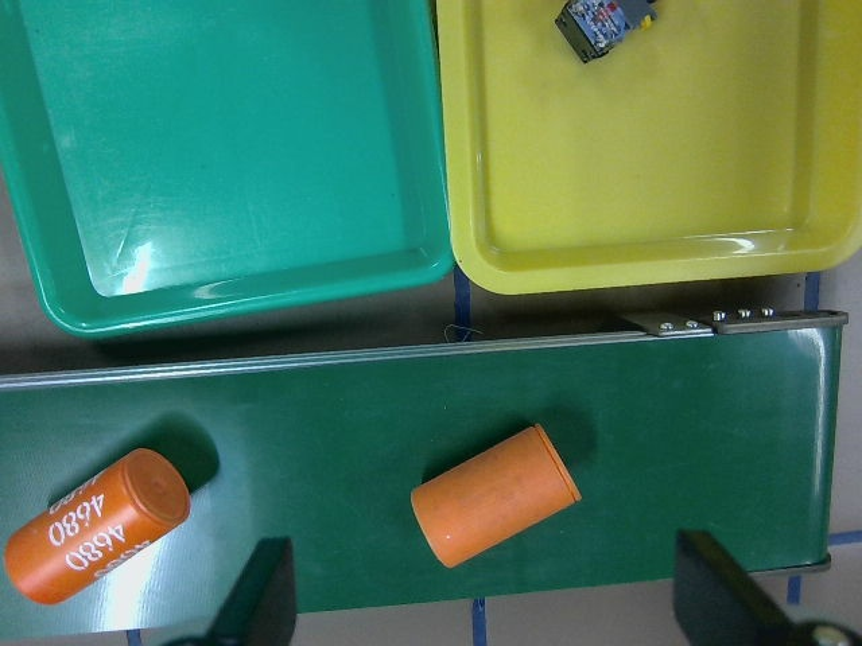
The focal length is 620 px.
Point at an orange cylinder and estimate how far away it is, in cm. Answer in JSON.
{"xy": [136, 501], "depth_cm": 31.2}
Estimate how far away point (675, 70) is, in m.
0.383
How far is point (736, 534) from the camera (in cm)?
37.3
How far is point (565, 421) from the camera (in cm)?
35.3
